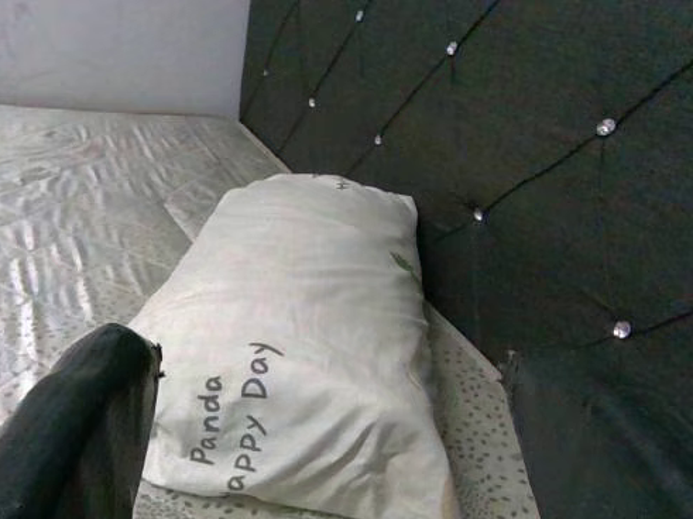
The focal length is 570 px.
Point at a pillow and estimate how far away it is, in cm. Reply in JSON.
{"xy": [288, 325], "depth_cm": 55.8}
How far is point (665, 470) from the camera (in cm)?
6.5
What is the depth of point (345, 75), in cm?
108.8
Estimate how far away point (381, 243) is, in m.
0.724
